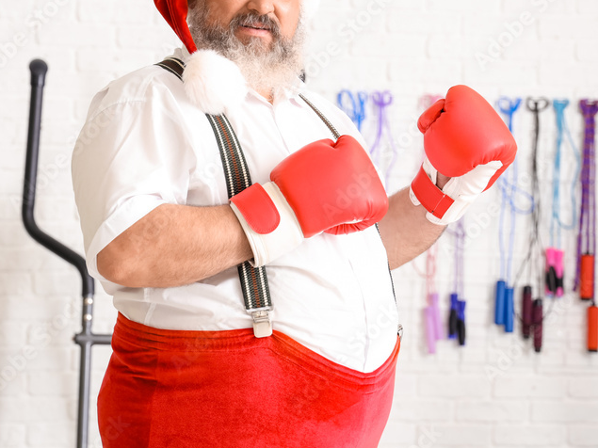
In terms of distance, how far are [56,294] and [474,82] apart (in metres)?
1.56

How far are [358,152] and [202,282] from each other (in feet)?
1.10

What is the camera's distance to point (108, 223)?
107 cm

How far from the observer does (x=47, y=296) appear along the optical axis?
7.78 feet

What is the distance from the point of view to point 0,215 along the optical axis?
7.67ft

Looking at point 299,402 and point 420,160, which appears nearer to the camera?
point 299,402

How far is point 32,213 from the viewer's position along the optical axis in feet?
6.95

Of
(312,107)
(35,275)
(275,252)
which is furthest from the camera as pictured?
(35,275)

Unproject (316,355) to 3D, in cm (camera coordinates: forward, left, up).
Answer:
(118, -3, -21)

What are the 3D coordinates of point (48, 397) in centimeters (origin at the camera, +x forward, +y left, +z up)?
(239, 81, -56)

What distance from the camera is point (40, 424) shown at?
2394 mm

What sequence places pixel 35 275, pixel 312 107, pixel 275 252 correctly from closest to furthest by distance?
1. pixel 275 252
2. pixel 312 107
3. pixel 35 275

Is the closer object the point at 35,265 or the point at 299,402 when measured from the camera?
the point at 299,402

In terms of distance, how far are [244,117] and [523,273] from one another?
5.15 ft

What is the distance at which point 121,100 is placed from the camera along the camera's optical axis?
3.87 feet

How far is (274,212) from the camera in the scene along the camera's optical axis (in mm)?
1112

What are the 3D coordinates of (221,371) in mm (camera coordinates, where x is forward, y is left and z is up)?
(1137, 119, -225)

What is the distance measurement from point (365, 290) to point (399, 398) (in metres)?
1.35

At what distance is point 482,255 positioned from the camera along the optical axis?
100 inches

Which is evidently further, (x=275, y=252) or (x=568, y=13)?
(x=568, y=13)

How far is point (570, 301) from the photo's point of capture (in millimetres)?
2572

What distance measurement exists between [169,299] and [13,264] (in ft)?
4.53

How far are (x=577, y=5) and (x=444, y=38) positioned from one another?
48 cm
